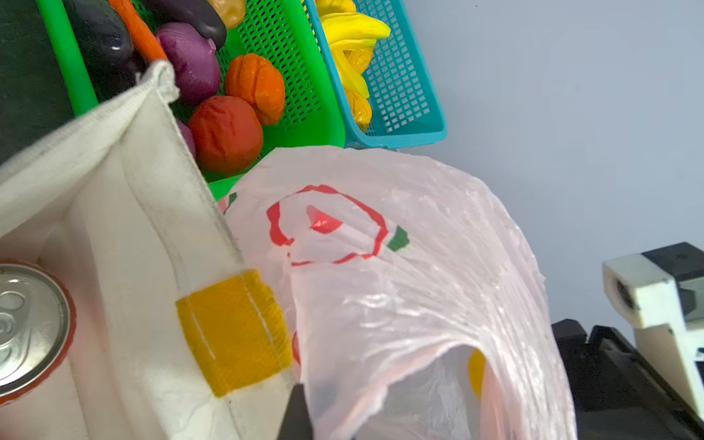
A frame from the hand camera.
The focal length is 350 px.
Prompt: How far away does the point at (197, 64) sit from the point where this was shot?
Response: 31.0 centimetres.

Prompt: Estimate depth: the point at (245, 40).
Response: 41.8 centimetres.

Prompt: Depth to the point at (293, 101), please.
Response: 40.6 centimetres.

Prompt: How far into the scene is the point at (277, 358), counting from the camera?
Response: 12.7 centimetres.

Prompt: For this image, determine the depth of the point at (11, 170).
Response: 8.9 centimetres.

Prompt: What distance separates the point at (75, 1) from the camera?
Response: 22.5 centimetres.

